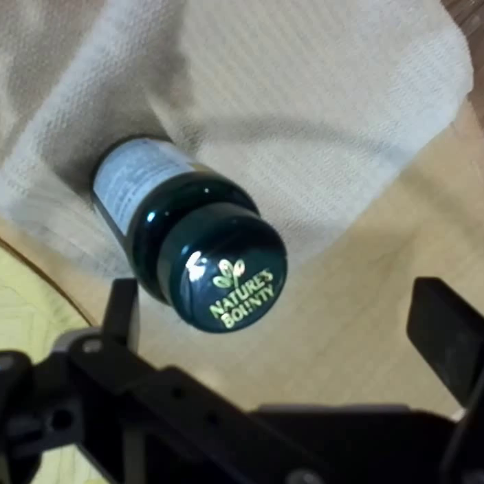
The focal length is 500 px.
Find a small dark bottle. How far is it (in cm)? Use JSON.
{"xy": [203, 248], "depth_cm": 14.8}
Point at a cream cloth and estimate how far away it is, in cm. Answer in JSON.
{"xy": [304, 91], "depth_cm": 24.9}
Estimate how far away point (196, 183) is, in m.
0.169
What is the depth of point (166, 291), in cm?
15.7
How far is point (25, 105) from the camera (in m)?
0.212
